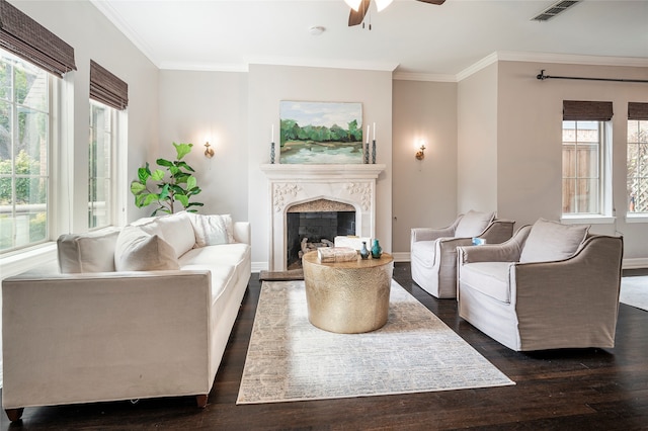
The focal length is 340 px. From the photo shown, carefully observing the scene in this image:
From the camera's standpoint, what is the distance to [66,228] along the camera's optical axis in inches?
110

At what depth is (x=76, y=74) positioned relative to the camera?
288 centimetres

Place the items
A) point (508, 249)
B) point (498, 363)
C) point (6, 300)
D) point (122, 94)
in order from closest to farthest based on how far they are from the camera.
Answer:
point (6, 300) < point (498, 363) < point (508, 249) < point (122, 94)

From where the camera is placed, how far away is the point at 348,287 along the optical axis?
261 cm

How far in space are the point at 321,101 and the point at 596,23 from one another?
3.29m

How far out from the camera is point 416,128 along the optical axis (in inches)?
215

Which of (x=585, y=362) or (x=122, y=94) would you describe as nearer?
(x=585, y=362)

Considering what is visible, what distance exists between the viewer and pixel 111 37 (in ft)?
11.6

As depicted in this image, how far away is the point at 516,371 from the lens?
2.17m

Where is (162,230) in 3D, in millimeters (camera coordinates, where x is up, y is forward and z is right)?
(-131, 3033, -1437)

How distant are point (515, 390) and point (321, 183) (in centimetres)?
337

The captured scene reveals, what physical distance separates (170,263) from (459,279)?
7.89 feet

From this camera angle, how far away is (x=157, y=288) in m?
1.76

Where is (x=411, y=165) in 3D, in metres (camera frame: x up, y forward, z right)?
(0.80, 5.46, 1.40)

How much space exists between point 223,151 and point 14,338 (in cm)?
373

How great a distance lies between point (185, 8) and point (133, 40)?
1.08 m

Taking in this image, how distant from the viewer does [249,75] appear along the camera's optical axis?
477cm

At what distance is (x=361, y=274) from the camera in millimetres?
2592

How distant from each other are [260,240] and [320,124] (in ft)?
6.09

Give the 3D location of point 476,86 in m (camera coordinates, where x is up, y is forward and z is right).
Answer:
(1.92, 5.08, 2.27)

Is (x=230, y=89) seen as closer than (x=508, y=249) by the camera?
No

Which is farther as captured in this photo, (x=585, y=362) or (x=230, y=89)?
(x=230, y=89)

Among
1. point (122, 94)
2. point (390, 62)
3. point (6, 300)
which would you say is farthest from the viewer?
point (390, 62)
